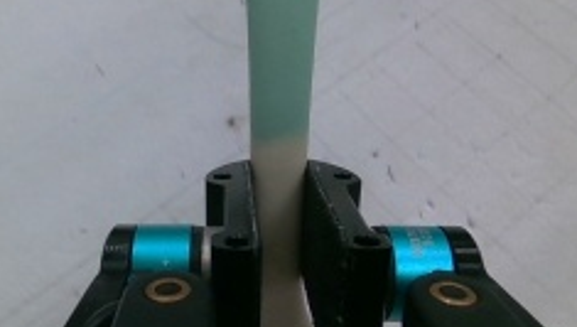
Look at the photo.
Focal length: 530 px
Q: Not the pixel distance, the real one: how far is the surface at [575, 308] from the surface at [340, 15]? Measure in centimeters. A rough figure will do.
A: It's about 13 cm.
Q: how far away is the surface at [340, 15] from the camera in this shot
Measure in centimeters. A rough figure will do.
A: The camera is 22 cm from the surface at [340, 15].
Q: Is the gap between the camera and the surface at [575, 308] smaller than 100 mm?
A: No
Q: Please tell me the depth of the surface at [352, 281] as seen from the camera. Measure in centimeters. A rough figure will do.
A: It's 8 cm away.
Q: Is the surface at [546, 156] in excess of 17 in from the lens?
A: No
